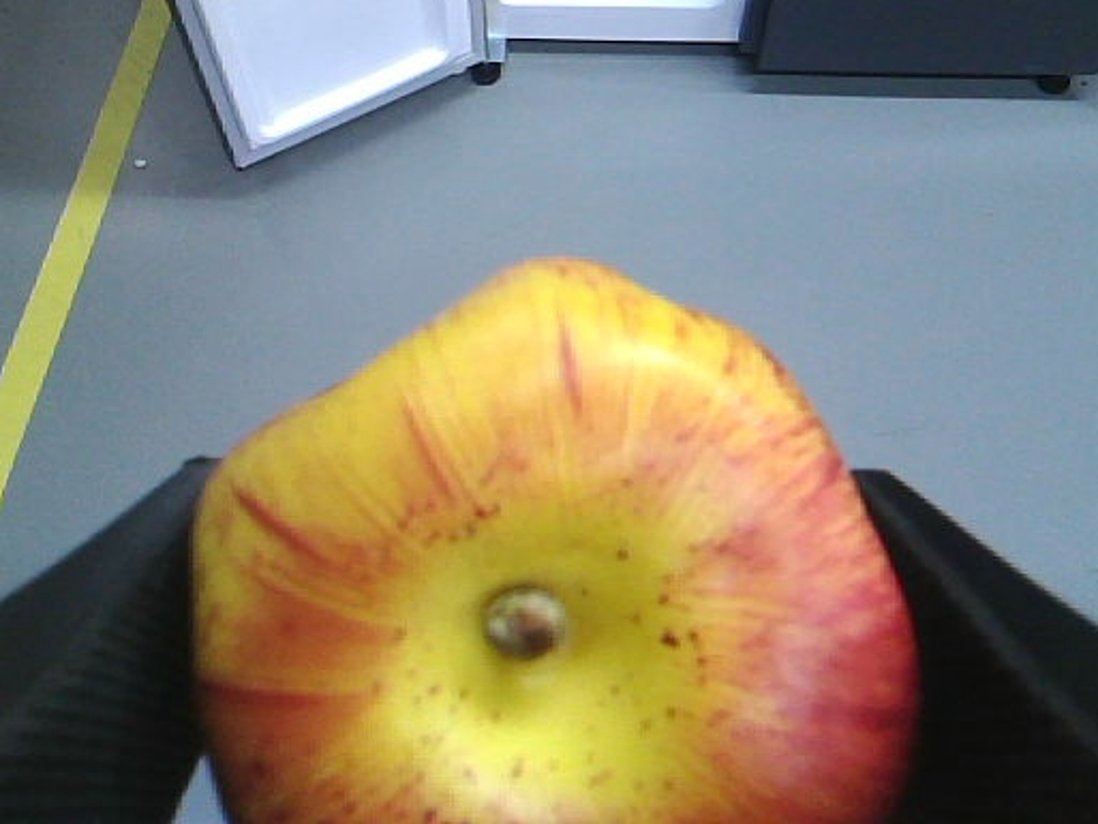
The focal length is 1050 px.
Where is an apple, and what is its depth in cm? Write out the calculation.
Location: (551, 572)
Edge pixels: (193, 541), (878, 541)
Span in pixels = 878 − 193 = 685 px
Actual span ≈ 6.4 cm
Depth = focal length × actual span / span in pixels = 1050 × 6.4 / 685 = 9.8 cm
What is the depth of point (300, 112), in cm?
136.5
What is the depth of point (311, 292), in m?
1.325
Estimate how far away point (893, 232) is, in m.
1.366
